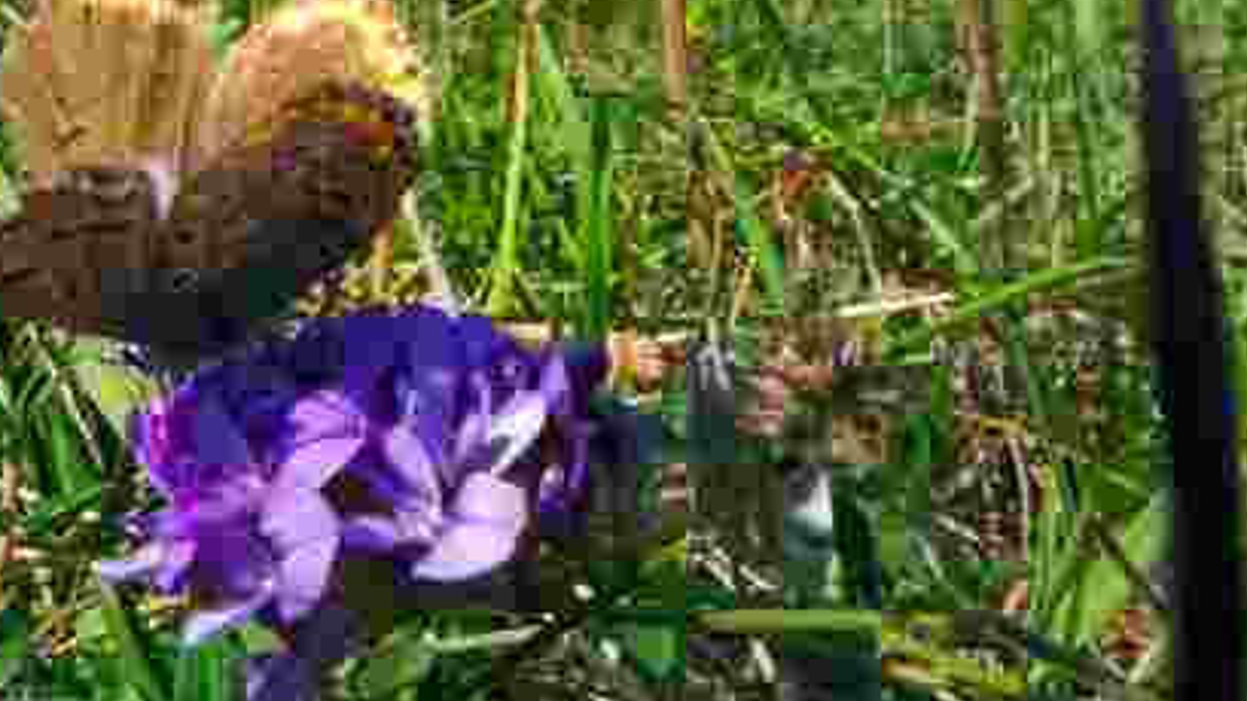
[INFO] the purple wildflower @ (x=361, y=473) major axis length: 0.02m.
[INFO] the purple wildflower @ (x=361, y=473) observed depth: 0.11m.
